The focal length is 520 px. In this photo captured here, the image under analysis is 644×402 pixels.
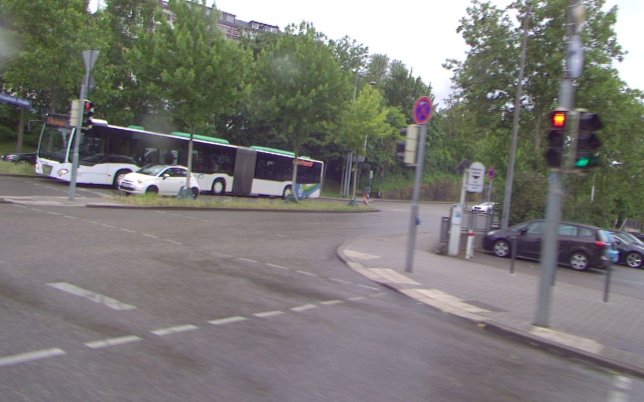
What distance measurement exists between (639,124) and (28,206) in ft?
94.4

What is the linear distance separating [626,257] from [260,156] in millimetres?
20524

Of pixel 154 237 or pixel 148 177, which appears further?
pixel 148 177

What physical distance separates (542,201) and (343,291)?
16.6 m

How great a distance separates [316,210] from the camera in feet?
85.6

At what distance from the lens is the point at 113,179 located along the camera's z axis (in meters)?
24.3

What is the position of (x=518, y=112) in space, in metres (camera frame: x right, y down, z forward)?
(8.45, -3.69, 21.73)

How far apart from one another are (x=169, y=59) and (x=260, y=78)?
21.3 feet

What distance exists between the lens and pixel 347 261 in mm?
11876

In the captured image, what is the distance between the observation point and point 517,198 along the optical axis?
75.3 ft

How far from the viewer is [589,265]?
56.7ft

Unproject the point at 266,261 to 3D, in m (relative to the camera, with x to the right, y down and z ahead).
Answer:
(-1.14, 1.22, 10.90)

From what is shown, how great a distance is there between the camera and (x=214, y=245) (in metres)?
12.2

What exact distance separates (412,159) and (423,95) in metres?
1.37

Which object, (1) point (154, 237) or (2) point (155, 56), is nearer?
(1) point (154, 237)

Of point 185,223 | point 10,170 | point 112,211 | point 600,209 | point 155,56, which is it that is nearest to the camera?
point 185,223

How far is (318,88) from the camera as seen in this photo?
26638 mm

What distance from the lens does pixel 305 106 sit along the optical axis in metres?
24.5

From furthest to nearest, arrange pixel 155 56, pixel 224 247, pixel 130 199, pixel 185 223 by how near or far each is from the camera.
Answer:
pixel 155 56 → pixel 130 199 → pixel 185 223 → pixel 224 247

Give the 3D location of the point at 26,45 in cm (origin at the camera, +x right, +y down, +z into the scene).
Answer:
(-1392, -706, 2582)

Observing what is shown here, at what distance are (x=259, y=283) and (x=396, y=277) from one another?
3219 mm

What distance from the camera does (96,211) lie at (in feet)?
52.3

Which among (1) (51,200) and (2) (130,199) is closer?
(1) (51,200)
